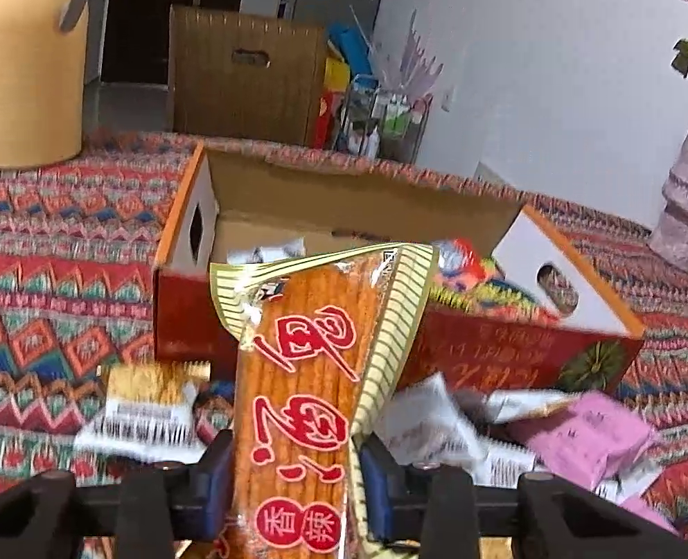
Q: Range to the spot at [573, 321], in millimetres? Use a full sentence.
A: The estimated depth of the spot at [573, 321] from the camera is 397 millimeters.
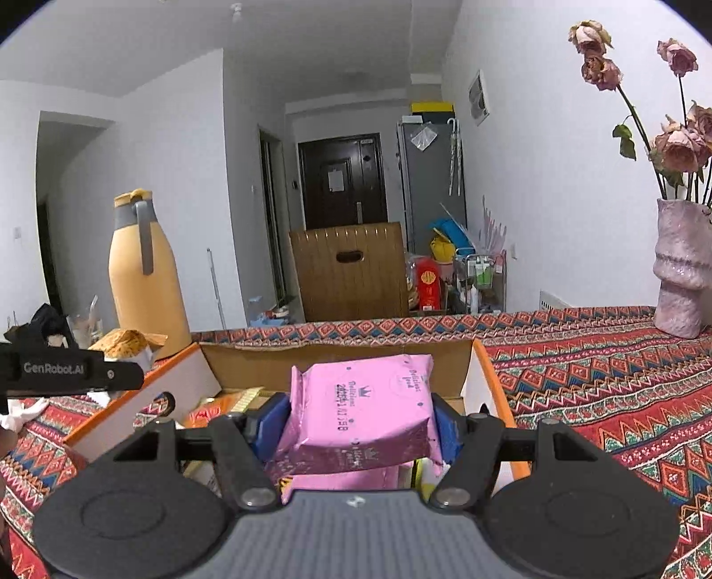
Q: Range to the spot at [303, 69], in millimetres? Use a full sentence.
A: The estimated depth of the spot at [303, 69] from the camera is 2884 millimeters.
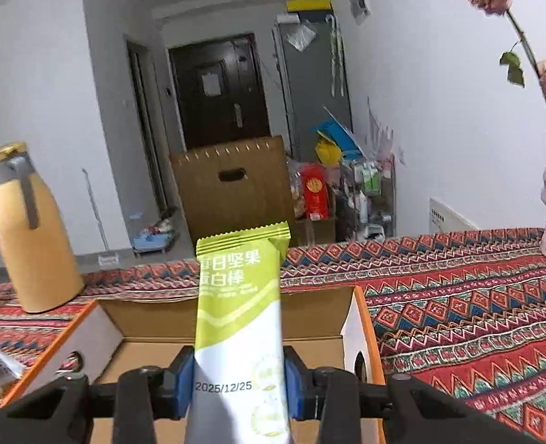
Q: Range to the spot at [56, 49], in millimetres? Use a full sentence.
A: The estimated depth of the spot at [56, 49] from the camera is 2195 millimeters.
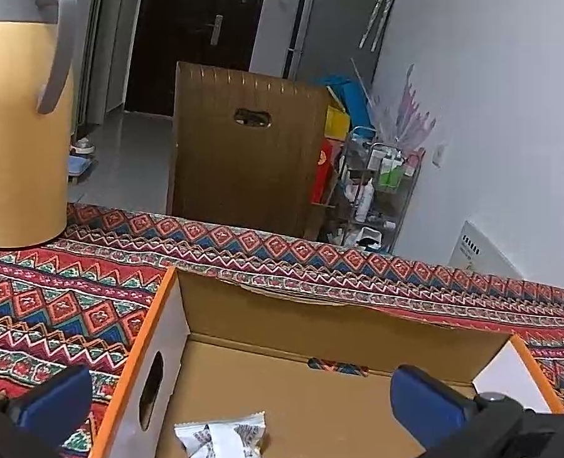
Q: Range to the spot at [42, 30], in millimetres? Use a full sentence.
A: The estimated depth of the spot at [42, 30] from the camera is 394 millimeters.
